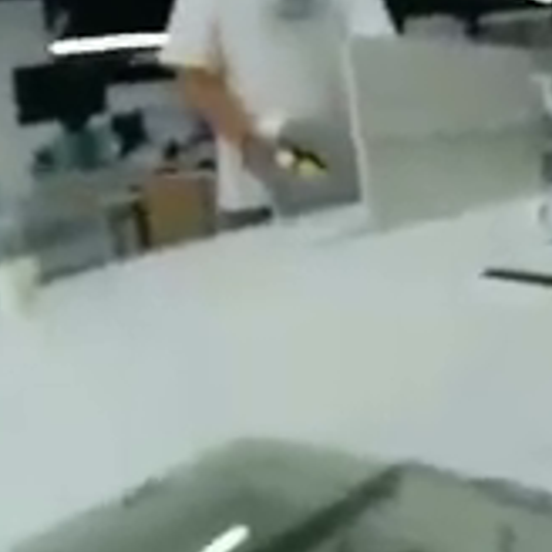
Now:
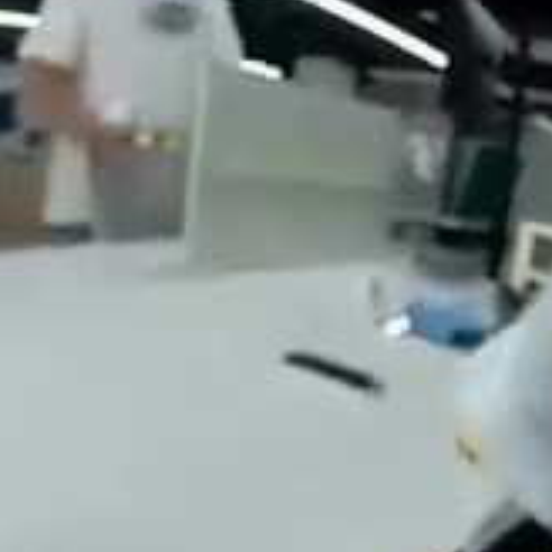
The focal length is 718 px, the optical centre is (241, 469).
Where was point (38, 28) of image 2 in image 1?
[168, 39]
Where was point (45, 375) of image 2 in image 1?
[287, 317]
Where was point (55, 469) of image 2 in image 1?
[327, 375]
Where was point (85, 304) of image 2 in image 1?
[295, 265]
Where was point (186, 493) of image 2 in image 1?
[440, 374]
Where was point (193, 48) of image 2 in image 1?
[323, 27]
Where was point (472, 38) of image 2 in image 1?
out of view
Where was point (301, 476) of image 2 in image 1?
[528, 352]
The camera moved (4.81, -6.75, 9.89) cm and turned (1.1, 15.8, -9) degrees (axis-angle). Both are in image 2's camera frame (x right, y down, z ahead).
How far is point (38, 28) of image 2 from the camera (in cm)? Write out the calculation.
Match in image 1: (168, 39)
Lens distortion: too large to triangulate
Depth ≈ 135.5 cm
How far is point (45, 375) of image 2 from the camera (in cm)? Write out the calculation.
Match in image 1: (287, 317)
Lens distortion: too large to triangulate
Depth ≈ 65.5 cm
